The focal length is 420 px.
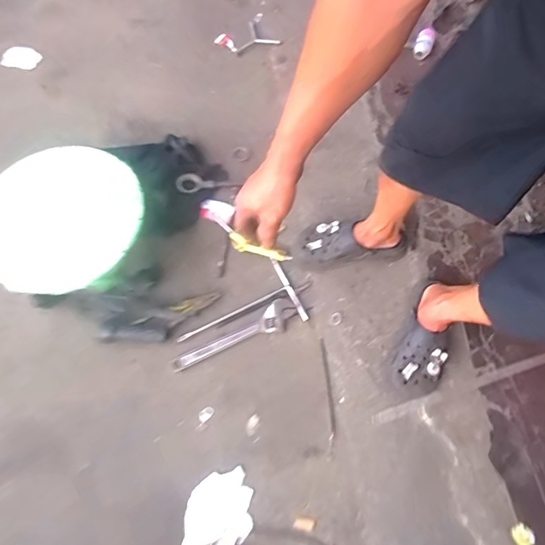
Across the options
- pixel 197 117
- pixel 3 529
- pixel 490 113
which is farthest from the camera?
pixel 197 117

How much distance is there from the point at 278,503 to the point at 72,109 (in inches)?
41.99

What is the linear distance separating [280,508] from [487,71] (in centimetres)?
77.6

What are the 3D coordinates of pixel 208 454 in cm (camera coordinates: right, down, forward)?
(-12.2, 34.6, 82.0)

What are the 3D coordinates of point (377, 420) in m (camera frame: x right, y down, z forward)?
(0.206, 0.287, 0.831)

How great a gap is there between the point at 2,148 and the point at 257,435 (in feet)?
3.130

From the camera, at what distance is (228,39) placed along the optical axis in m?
1.171

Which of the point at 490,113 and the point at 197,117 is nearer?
the point at 490,113

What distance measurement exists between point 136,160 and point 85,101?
0.274 meters

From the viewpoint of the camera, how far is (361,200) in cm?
99.8

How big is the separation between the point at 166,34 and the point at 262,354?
3.130 ft

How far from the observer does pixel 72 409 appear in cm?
85.3

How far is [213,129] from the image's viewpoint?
111.5 cm

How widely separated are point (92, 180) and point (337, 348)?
23.79 inches

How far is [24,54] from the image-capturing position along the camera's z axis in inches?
44.84

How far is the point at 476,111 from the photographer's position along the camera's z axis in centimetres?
47.9

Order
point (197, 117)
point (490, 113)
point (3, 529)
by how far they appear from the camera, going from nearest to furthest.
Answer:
point (490, 113) < point (3, 529) < point (197, 117)

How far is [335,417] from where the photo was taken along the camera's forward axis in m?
0.843

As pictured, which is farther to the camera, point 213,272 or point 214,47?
point 214,47

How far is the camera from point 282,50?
1153 mm

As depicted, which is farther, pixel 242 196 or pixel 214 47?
pixel 214 47

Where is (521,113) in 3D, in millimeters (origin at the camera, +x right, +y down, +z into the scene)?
(284, -182, 462)

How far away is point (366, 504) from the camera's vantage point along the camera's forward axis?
0.803m
